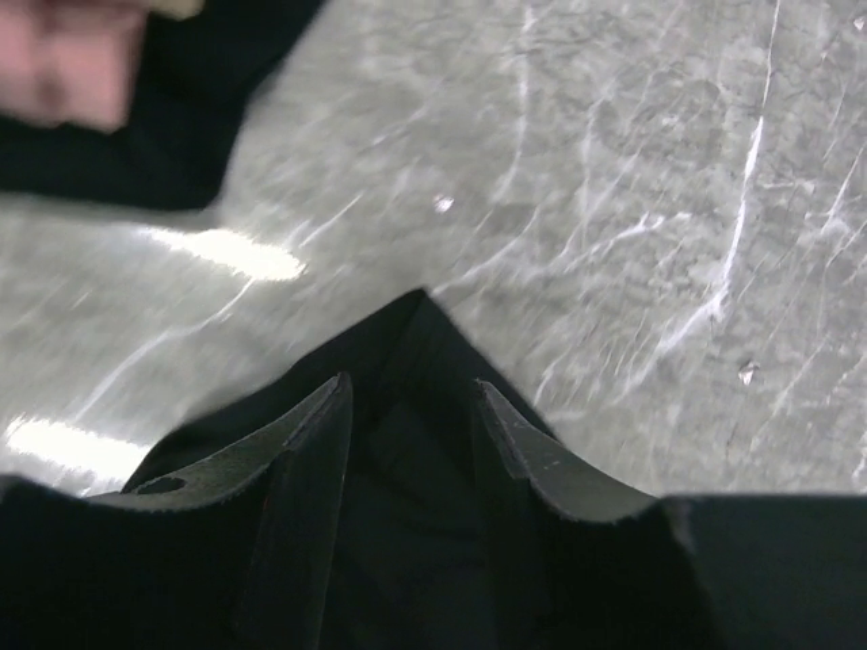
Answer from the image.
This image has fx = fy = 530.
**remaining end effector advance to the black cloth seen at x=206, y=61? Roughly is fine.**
9 cm.

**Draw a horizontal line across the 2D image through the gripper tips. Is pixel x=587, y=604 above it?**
No.

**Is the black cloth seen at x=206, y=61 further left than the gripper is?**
Yes.

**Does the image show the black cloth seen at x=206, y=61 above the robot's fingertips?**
Yes.

